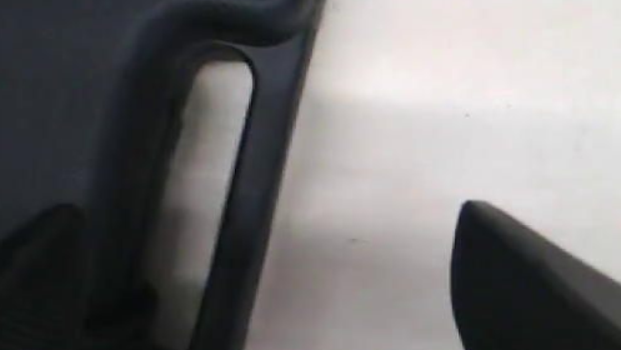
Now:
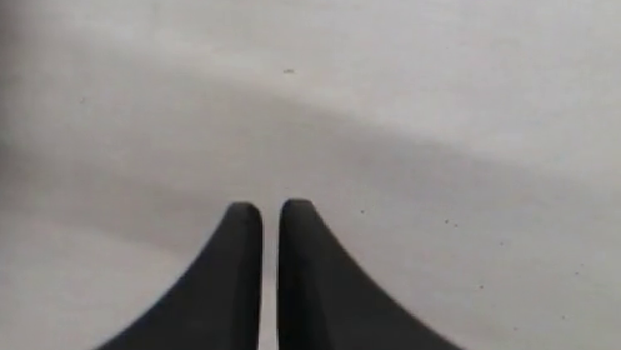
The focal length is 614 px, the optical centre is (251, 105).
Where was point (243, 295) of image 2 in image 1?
on the gripper
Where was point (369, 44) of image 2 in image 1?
[436, 198]
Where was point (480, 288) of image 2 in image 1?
out of view
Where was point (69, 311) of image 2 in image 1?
out of view
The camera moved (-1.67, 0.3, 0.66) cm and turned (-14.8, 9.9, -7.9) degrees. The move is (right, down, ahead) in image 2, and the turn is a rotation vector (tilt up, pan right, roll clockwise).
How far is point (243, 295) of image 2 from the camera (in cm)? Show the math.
Match in image 1: it moves with the camera, so can't triangulate
Depth: about 8.2 cm
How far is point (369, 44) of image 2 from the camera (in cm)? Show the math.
Match in image 1: (436, 198)
Lens distortion: small
Without the rotation = (436, 198) rotated by (14.8, -9.9, 7.9) degrees = (321, 54)
Disparity in x = 321 - 369 = -48 px
Pixels from centre = 321 - 251 = 70 px
Depth = (focal length * move right - pixels from centre * move ahead) / disparity = (614 * (-1.67) - 70 * 0.66) / (-48) = (-1025.38 - 46.2) / (-48) = -1071.58 / (-48) = 22.3 cm
